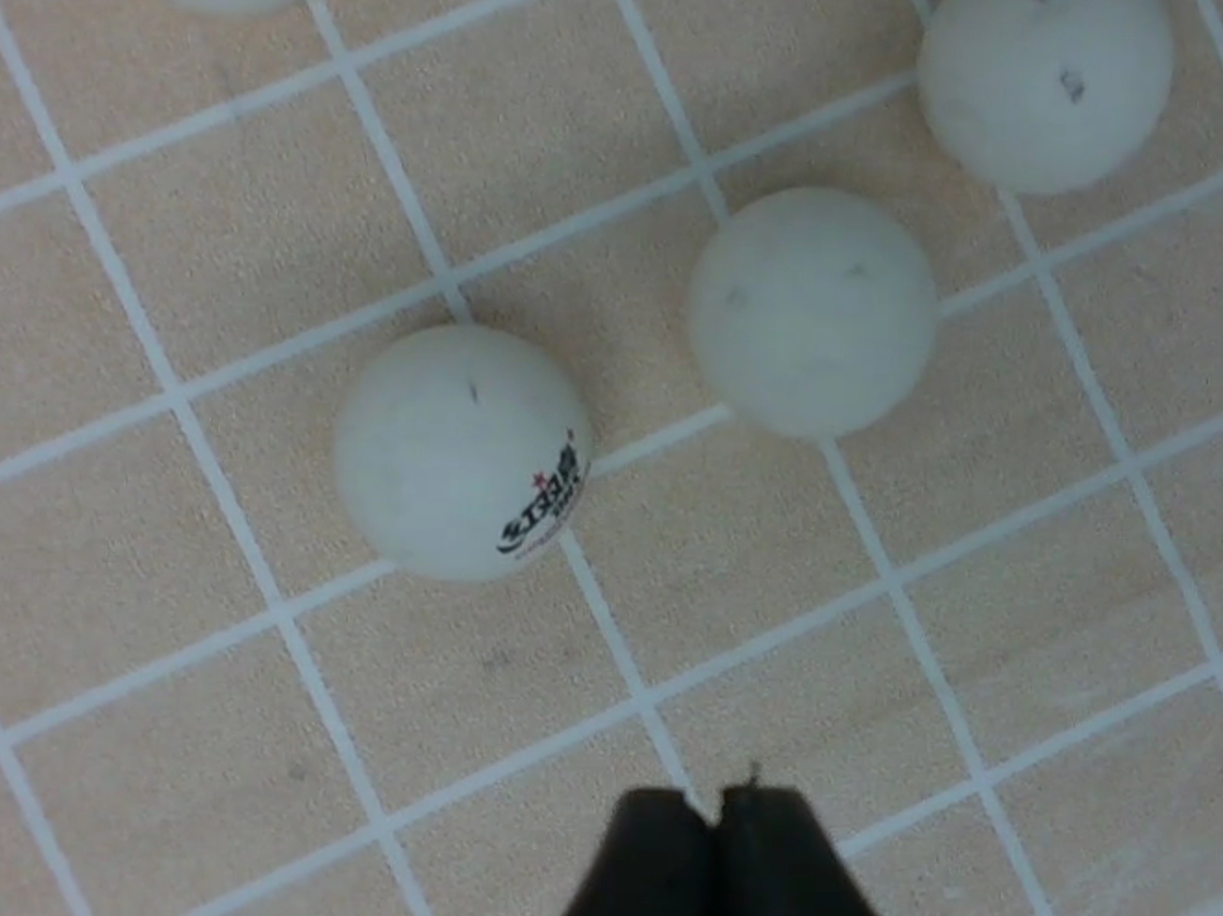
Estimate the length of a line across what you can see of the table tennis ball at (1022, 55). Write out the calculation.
Physical span ≈ 3.9 cm
Edge pixels: (937, 13), (1157, 123)
Apparent span = √((1157 - 937)² + (123 - 13)²) = 246 px
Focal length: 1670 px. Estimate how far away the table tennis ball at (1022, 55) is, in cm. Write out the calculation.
Distance from the camera = focal length × physical span / apparent span = 1670 × 3.9 / 246 = 26.5 cm
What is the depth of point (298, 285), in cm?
27.6
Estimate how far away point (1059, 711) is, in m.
0.293
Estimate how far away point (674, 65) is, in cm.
28.6
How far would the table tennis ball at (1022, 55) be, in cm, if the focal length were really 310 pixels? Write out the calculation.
Distance from the camera = focal length × physical span / apparent span = 310 × 3.9 / 246 = 4.9 cm
